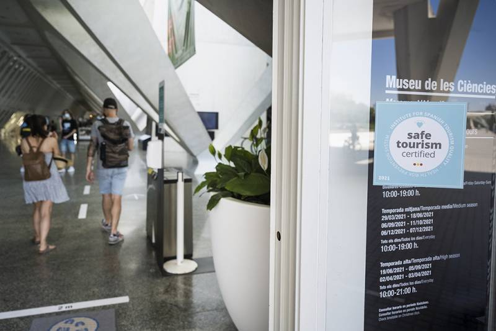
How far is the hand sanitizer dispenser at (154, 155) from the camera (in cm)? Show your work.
Endpoints: (154, 139), (154, 169)
True size ≈ 30.7 cm
Size in the image = 169 - 139 = 30 px
Focal length ≈ 380 px
Distance = focal length × true size / size in the image = 380 × 30.7 / 30 = 388.9 cm
